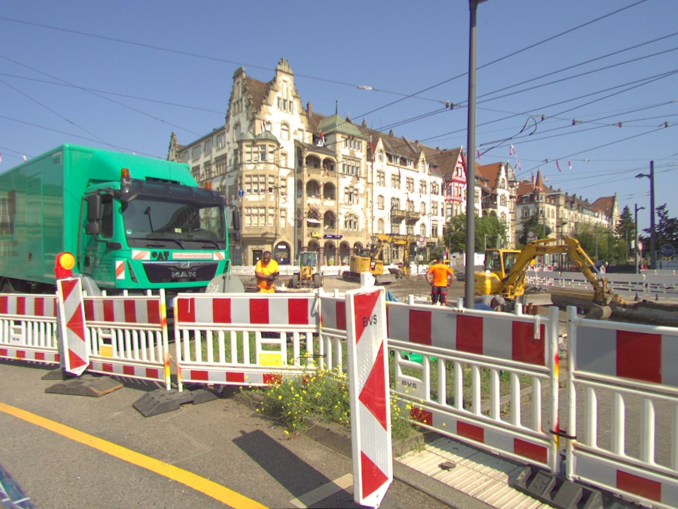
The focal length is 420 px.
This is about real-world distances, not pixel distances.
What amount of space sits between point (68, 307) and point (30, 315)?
4.93 ft

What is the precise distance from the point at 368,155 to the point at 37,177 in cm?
787

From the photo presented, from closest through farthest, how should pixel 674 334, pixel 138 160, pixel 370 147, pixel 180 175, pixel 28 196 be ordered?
pixel 370 147 < pixel 138 160 < pixel 180 175 < pixel 28 196 < pixel 674 334

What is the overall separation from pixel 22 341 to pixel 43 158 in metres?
3.50

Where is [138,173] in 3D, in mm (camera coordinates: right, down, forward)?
(-3433, -1351, 7085)

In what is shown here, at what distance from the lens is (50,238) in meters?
7.82

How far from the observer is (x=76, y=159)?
749cm

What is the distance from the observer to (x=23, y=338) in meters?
8.24

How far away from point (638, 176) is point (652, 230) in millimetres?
4740

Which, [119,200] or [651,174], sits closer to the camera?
[119,200]

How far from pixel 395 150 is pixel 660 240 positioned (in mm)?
38756

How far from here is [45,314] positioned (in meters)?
5.74

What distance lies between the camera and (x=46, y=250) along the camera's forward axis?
799cm

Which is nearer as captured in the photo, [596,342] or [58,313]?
[58,313]

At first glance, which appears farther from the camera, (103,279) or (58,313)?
(103,279)

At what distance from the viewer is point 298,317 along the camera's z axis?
12742 millimetres

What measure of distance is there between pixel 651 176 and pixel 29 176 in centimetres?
3904

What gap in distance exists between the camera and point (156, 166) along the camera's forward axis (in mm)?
7959

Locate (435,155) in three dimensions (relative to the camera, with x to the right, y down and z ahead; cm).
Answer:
(74, -74, 329)

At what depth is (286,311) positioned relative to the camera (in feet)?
39.2

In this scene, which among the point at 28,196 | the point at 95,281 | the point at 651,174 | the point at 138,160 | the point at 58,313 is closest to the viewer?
the point at 58,313

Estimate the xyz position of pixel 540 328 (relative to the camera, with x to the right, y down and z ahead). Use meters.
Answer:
(6.23, 2.23, 13.37)

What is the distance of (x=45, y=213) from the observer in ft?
26.0
